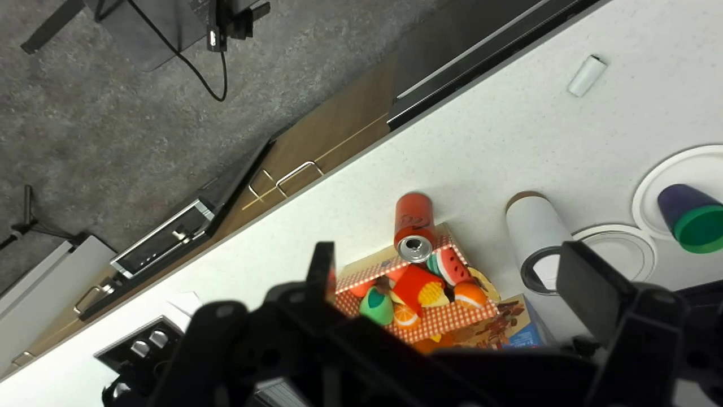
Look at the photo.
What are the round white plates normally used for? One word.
Serving
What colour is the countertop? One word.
White
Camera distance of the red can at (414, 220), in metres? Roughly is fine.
Maybe 0.67 meters.
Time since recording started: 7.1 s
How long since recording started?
7.1 seconds
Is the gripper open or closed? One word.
Open
